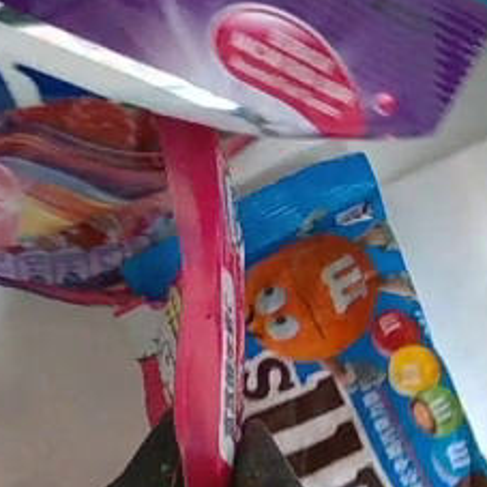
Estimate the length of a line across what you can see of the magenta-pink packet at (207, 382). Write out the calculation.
Real size: about 1.0 cm
Endpoints: (174, 384), (241, 381)
Size in the image = sqrt((241 - 174)^2 + (384 - 381)^2) = 67 px
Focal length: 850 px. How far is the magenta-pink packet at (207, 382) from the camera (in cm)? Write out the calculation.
Distance = focal length * real size / size in the image = 850 * 1.0 / 67 = 12.7 cm
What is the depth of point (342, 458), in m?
0.184
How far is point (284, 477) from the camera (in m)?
0.110
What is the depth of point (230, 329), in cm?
12.7
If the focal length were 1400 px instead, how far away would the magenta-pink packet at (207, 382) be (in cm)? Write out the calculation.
Distance = focal length * real size / size in the image = 1400 * 1.0 / 67 = 20.9 cm
